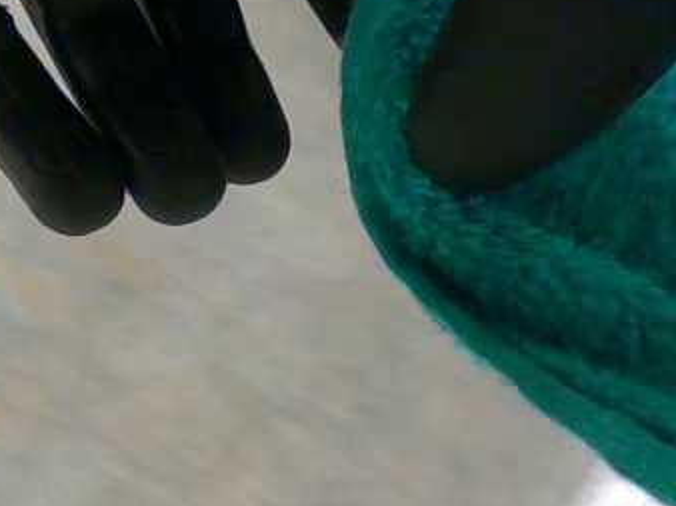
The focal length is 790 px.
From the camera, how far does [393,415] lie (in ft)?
2.054

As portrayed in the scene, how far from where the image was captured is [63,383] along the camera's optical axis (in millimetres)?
566

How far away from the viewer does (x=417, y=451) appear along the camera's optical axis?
630mm

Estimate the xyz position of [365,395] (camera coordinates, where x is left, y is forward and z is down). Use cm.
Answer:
(-2.0, 62.1, 11.1)

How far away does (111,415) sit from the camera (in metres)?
0.575

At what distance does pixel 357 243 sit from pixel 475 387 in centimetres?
15.0

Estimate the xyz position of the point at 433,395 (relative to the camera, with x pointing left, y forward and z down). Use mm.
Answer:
(-74, 634, 112)

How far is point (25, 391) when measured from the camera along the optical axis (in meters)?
0.557

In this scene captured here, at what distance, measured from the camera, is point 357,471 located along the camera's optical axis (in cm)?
61.8

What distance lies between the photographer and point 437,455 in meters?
0.634

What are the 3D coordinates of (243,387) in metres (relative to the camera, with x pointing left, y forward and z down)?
(0.073, 0.599, 0.102)

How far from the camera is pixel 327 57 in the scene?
0.620 meters

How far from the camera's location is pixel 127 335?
578 millimetres
